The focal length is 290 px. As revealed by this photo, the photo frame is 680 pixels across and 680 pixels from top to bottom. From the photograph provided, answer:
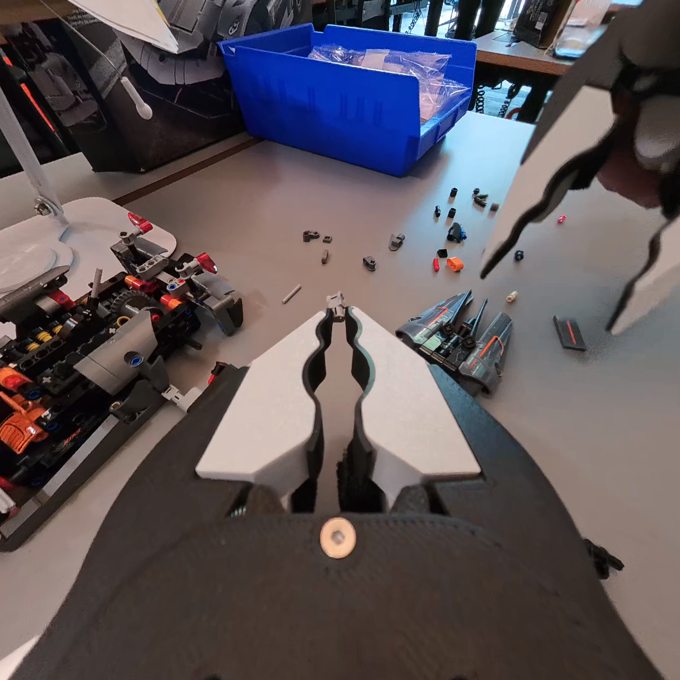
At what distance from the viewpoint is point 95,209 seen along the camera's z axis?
31.2 cm

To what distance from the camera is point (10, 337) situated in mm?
211

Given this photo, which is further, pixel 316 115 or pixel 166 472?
pixel 316 115

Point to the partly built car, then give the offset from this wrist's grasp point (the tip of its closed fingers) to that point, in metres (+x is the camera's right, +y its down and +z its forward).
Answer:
[92, 331], offset (-0.159, 0.010, 0.032)

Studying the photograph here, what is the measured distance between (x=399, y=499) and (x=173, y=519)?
0.045m

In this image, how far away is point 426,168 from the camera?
1.297 feet

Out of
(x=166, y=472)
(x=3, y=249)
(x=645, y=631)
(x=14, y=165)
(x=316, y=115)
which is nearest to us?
(x=166, y=472)

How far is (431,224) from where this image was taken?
315 millimetres

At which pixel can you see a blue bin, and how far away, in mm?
[346,95], 331 mm

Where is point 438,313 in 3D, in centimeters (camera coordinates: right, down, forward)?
(7.2, -1.9, 20.9)

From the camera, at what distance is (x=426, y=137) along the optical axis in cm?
34.3

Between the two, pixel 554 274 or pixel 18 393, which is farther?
pixel 554 274

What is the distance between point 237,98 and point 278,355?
507 mm

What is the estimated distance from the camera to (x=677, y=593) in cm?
13.7

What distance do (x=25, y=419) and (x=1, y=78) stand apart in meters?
1.174

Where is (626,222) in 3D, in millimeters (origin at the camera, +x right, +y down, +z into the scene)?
(325, -133, 323)

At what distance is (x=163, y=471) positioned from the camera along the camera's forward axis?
0.064 m

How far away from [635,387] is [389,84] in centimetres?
35.5

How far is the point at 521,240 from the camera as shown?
0.300 meters
